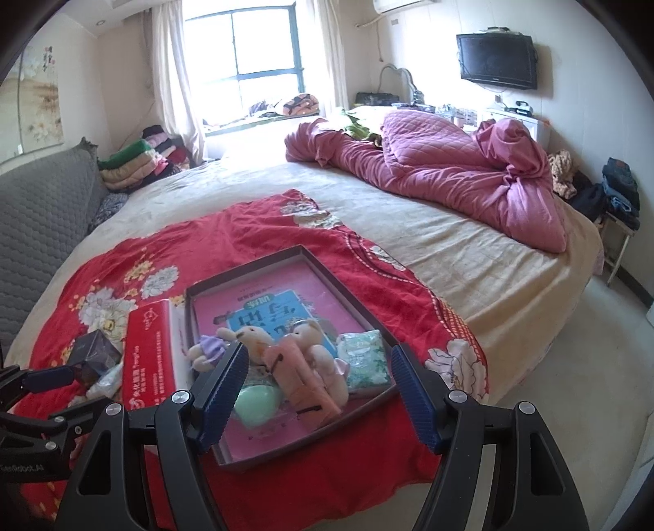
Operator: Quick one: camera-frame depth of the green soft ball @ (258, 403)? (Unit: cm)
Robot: 21.7 centimetres.
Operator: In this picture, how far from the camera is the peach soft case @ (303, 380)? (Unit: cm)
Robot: 22.2 centimetres.
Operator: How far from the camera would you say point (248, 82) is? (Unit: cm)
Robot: 259.9 centimetres.
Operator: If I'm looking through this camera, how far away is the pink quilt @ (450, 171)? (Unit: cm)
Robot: 60.2 centimetres.
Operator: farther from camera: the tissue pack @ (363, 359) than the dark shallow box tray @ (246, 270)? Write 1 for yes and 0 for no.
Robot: 0
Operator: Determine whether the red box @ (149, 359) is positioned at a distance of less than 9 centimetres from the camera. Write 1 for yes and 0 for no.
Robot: 0
